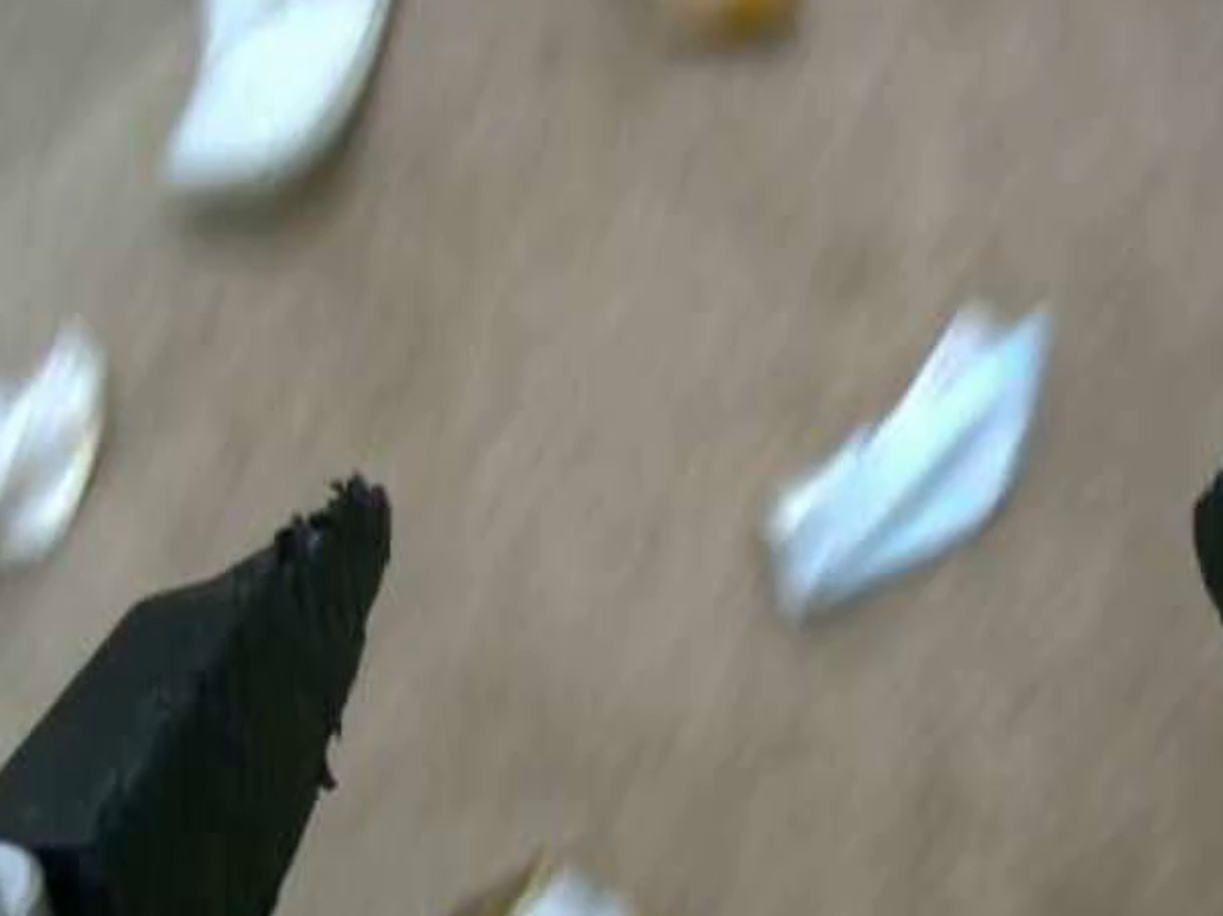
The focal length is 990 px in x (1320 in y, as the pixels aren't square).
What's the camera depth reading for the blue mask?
0.414 m.

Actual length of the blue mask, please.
0.176 m.

